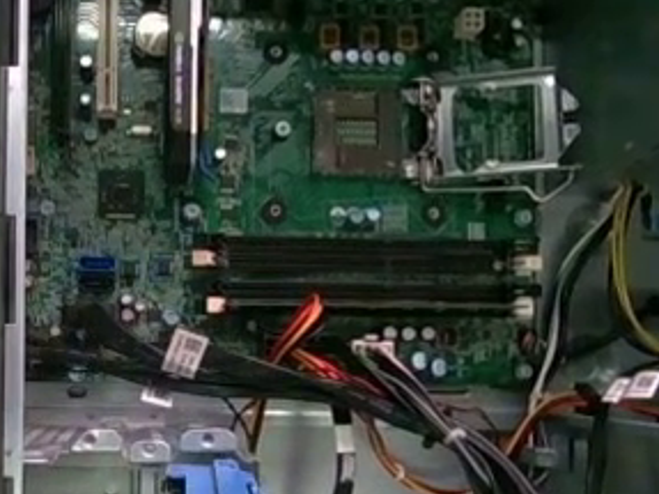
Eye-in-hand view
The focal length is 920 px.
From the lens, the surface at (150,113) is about 421 millimeters away.
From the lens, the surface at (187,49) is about 364 millimeters away.
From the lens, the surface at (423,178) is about 443 millimeters away.
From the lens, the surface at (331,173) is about 436 millimeters away.
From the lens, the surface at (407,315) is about 432 millimeters away.
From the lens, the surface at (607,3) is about 419 millimeters away.
